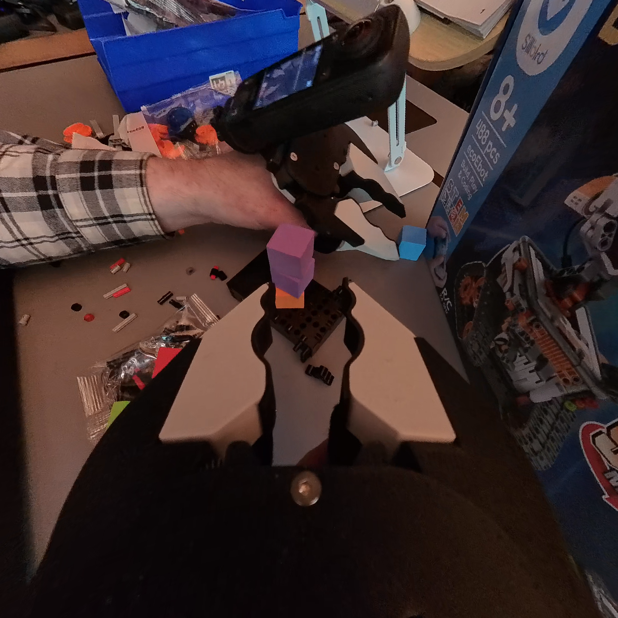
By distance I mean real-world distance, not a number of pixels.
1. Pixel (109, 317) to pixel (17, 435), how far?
10.9 centimeters.
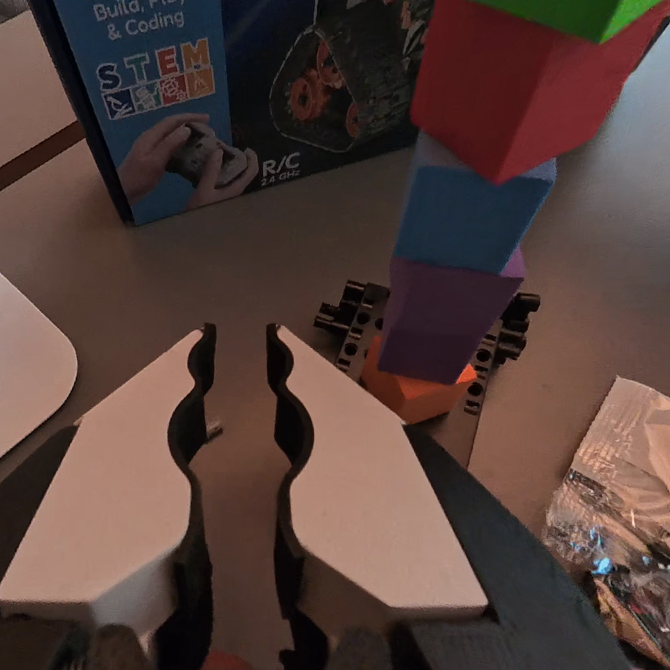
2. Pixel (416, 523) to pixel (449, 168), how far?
6.6 centimeters.
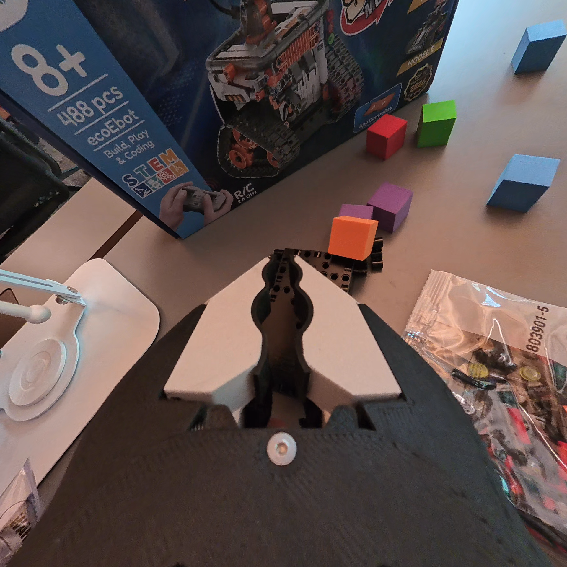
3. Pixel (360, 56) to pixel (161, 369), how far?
26.0 centimeters.
